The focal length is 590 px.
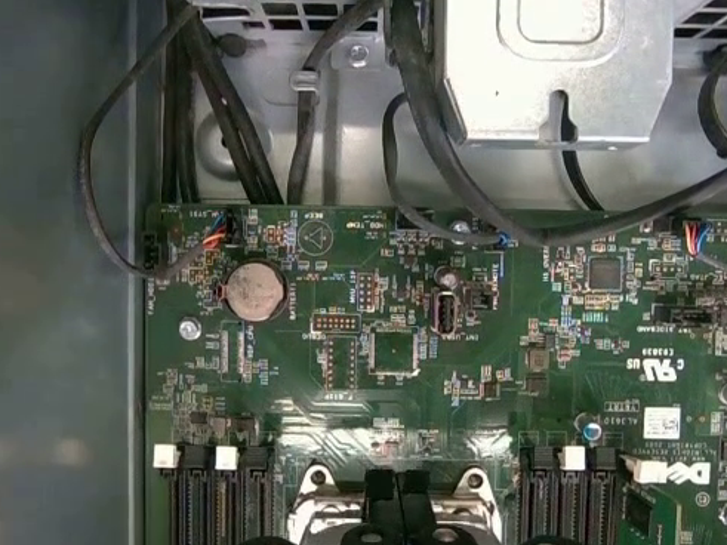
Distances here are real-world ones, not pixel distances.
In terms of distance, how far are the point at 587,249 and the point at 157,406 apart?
6.38 inches

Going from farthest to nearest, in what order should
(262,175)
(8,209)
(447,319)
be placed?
(262,175)
(447,319)
(8,209)

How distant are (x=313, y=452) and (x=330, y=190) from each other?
0.313 ft

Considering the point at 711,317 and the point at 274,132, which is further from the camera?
the point at 274,132

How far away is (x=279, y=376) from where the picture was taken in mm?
209

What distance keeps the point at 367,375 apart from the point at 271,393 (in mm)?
35

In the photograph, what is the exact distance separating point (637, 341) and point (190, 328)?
0.16m

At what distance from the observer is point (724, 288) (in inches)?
8.09

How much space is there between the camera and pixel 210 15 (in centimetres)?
19.6

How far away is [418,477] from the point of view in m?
0.15

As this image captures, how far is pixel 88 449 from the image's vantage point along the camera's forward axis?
0.17 meters

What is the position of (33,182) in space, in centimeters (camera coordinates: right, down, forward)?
(-8.0, -2.2, 14.2)

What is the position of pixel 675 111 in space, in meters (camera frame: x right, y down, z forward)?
(0.117, -0.060, 0.217)

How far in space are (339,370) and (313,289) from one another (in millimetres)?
30

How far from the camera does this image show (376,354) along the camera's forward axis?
20.8cm

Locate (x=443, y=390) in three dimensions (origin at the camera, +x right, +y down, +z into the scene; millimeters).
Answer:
(28, 42, 209)

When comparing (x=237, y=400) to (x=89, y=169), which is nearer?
(x=89, y=169)

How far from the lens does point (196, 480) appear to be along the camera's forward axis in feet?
0.68

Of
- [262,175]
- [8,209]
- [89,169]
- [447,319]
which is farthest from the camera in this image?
[262,175]

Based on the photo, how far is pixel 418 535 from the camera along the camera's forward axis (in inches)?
4.59

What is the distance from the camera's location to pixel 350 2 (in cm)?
18.3
